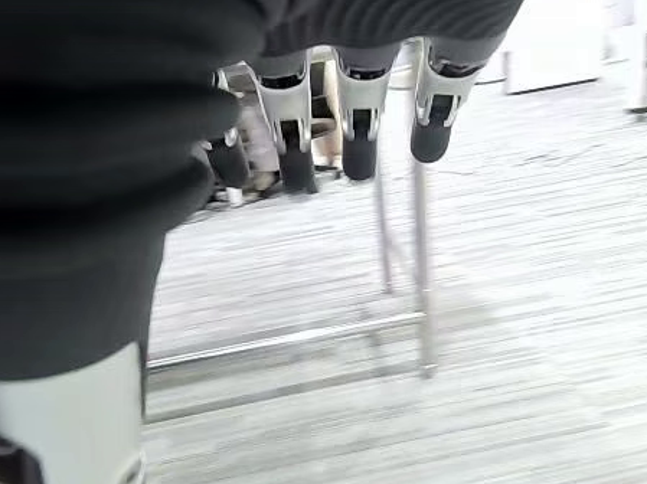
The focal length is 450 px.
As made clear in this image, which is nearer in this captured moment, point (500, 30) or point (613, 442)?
point (500, 30)

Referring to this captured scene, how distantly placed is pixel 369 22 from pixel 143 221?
0.182 ft

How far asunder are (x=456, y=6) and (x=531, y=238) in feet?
5.563

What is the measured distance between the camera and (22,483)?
79mm

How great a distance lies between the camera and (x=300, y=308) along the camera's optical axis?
4.668 ft

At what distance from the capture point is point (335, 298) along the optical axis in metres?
1.446

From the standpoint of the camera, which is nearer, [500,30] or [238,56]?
[238,56]

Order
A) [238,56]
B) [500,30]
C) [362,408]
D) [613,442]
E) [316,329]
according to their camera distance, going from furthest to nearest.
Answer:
1. [316,329]
2. [362,408]
3. [613,442]
4. [500,30]
5. [238,56]

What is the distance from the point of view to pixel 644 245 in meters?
1.434

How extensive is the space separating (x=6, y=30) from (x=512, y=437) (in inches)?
37.87

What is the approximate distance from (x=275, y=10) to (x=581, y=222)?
1.863m

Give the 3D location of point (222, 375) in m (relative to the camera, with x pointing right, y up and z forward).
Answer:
(-0.262, -0.342, 1.182)

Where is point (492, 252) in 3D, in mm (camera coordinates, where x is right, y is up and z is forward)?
(579, -36, 1571)

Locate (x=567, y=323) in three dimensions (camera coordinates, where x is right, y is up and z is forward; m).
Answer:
(0.597, -0.199, 1.129)

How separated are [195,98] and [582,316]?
128.3 centimetres

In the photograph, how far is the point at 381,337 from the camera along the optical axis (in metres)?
1.209

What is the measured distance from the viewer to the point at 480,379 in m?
0.999

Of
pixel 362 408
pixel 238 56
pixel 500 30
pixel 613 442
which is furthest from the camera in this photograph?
pixel 362 408

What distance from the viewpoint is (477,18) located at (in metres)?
0.088

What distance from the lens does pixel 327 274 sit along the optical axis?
162.1 cm

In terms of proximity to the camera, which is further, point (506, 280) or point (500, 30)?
point (506, 280)

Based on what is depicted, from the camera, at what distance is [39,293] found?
2.64 inches

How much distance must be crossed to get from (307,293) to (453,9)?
145.7 centimetres
